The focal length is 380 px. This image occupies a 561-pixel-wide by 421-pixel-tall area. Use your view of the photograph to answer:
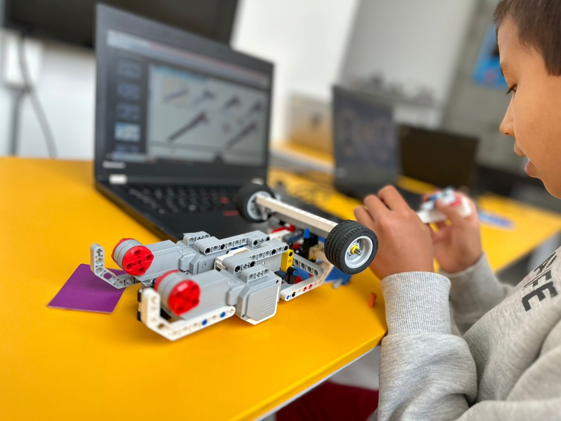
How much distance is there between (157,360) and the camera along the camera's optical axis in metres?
0.32

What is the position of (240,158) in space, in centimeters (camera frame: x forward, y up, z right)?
(90, 12, -10)

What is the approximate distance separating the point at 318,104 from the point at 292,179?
532mm

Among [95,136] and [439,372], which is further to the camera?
[95,136]

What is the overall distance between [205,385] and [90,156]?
4.01 feet

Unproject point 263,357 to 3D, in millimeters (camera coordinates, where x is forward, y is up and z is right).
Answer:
(352, -137, -16)

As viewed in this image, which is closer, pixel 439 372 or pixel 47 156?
pixel 439 372

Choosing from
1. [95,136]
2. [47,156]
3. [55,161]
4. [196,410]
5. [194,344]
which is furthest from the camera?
[47,156]

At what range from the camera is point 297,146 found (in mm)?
1730

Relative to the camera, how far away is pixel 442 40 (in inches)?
91.7

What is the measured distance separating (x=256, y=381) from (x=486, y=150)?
7.93ft

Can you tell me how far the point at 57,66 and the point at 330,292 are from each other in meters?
1.12

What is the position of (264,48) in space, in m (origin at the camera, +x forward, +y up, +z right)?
(1.59, 0.69, -0.07)

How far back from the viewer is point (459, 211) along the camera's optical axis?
73 cm

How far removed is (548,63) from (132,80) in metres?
0.65

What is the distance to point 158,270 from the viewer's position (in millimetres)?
378

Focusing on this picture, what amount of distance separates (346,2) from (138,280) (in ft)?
6.35

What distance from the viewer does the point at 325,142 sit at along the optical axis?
1613mm

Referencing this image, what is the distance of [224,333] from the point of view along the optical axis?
14.8 inches

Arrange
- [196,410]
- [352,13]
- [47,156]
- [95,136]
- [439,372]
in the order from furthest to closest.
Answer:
[352,13], [47,156], [95,136], [439,372], [196,410]

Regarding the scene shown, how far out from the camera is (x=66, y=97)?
119 cm

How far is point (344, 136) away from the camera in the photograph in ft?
3.61

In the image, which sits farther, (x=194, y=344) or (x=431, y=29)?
(x=431, y=29)
